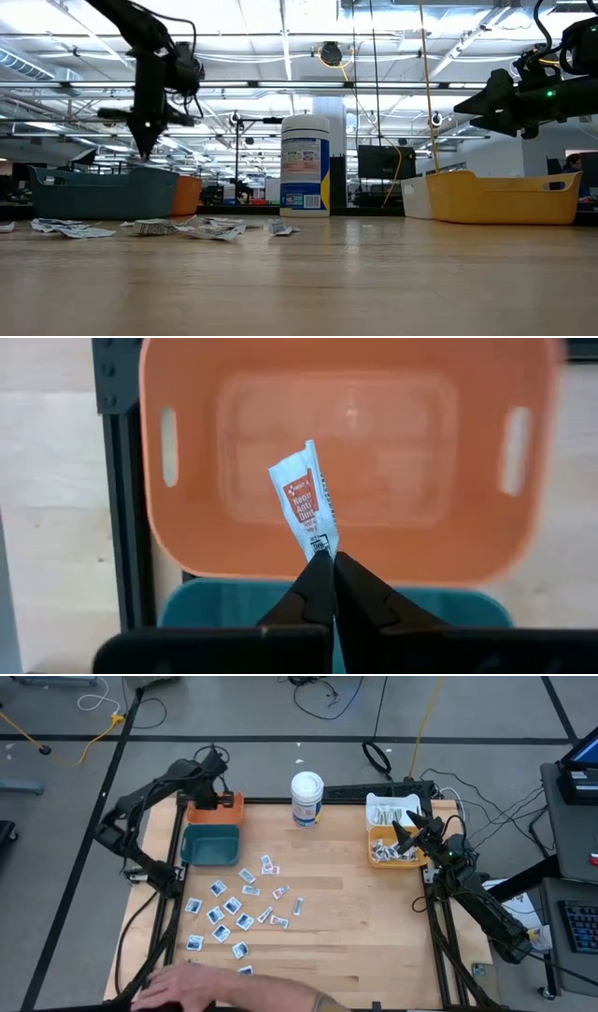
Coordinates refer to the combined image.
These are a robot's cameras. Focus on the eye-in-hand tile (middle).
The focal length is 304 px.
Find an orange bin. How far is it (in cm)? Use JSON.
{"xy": [188, 538], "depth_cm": 18.4}
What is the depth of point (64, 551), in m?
0.26
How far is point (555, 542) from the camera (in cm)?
22.9
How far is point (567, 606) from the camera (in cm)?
23.5
